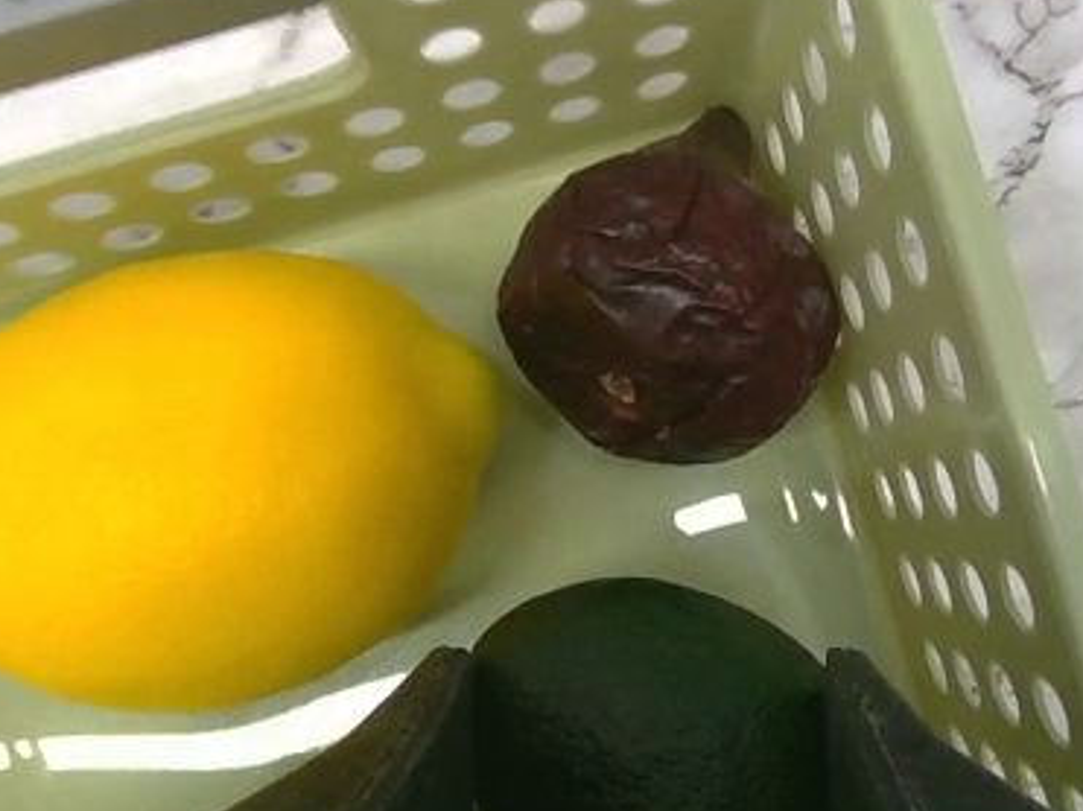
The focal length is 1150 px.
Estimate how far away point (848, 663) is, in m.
0.136
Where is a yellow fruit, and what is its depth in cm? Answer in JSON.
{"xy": [191, 482], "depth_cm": 14.2}
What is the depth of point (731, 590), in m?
0.207
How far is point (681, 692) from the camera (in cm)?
13.6
